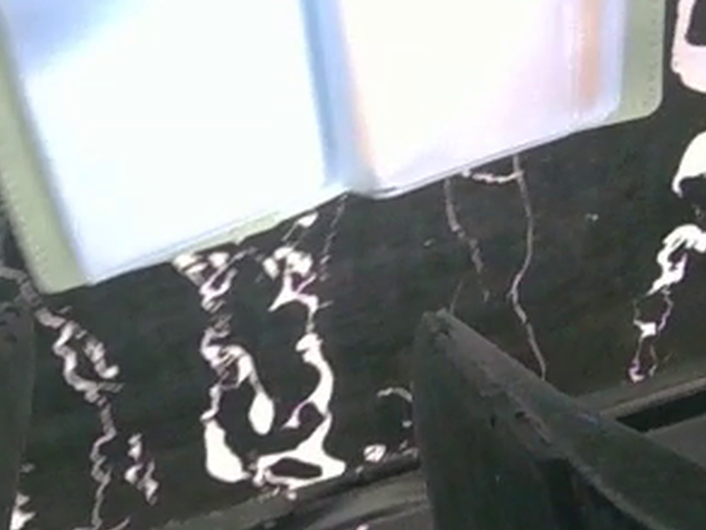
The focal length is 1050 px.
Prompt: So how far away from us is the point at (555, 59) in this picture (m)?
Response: about 0.242 meters

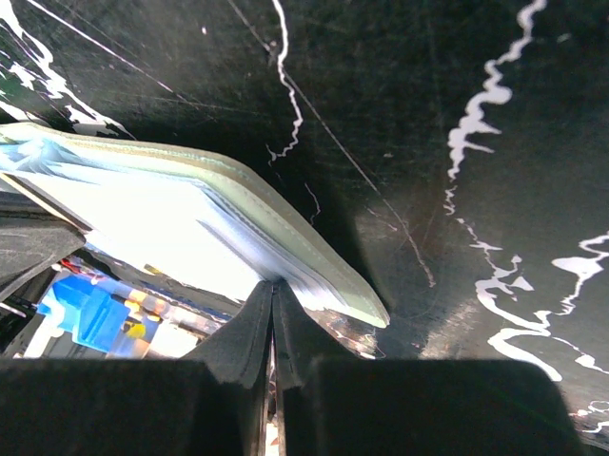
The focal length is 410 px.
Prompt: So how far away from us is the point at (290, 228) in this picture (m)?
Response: about 0.096 meters

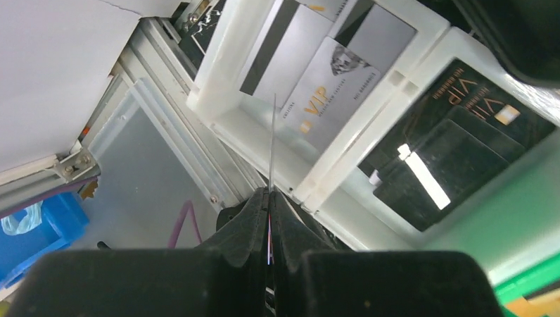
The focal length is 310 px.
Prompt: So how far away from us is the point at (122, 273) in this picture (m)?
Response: about 0.031 meters

